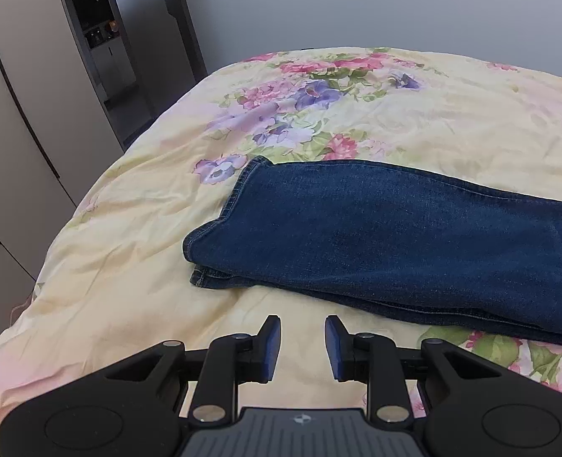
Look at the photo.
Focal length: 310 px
**need distance the spot at pixel x=252, y=36 to the flowered bedspread at x=141, y=220**
192 centimeters

**Is the spot at pixel x=90, y=120 out past 200 centimeters from the camera? Reply YES or NO.**
NO

**camera to the spot at pixel x=99, y=84 distance pls**
343 centimeters

**What's the depth of the flowered bedspread at x=141, y=220 in this frame?**
37 centimeters

**How far into the scene is the open doorway at x=107, y=39, counting from the camera?**
331 centimeters

**How far into the scene is the spot at pixel x=72, y=214, counting from the camera?**
133 centimeters

**For the spot at pixel x=181, y=7 and the spot at pixel x=383, y=311, which is farther from the camera?**
the spot at pixel x=181, y=7

**What distance is there between the open doorway at x=107, y=39 and the spot at pixel x=72, y=214?**
356 centimeters

